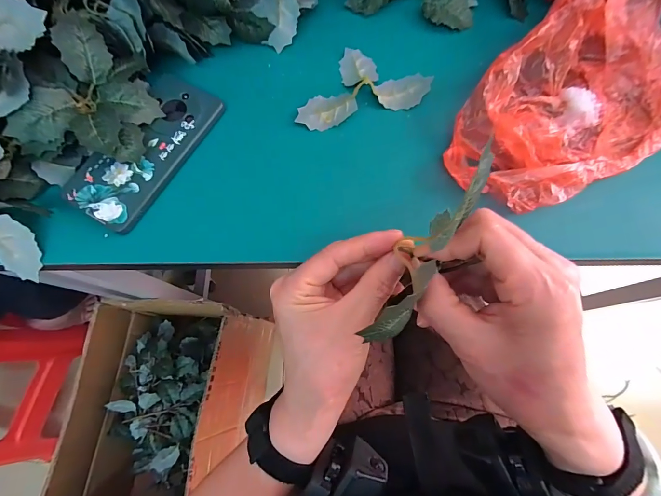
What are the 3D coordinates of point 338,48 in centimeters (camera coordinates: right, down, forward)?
(0.9, -21.9, 35.6)

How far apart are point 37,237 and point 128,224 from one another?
8.1 cm

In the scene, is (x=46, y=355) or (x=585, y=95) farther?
(x=46, y=355)

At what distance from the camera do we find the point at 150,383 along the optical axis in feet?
2.393

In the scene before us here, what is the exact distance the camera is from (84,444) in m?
0.690

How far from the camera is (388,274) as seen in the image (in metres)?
0.193

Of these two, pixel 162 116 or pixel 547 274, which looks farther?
pixel 162 116

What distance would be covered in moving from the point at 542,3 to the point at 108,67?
455 millimetres

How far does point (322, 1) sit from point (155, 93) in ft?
0.701

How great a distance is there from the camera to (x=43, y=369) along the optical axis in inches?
33.28

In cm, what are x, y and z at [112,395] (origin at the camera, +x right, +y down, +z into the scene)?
(-51.9, 35.3, 77.1)

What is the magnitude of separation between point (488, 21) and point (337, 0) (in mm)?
169

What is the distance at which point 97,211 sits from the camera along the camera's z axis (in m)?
0.293

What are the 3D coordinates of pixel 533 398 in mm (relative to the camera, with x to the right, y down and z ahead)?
(98, 73, 156)

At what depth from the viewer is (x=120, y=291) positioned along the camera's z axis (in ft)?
2.137

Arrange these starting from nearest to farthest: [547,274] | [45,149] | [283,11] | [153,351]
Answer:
[547,274], [45,149], [283,11], [153,351]

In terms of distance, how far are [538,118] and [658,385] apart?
3.605 ft

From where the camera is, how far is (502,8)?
1.187ft

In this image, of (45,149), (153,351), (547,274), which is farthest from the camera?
(153,351)

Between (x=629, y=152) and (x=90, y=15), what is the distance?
519 mm

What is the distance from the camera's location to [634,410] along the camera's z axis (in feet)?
3.116

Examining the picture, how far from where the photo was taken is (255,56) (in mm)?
355

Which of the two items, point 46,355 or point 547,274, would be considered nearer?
point 547,274
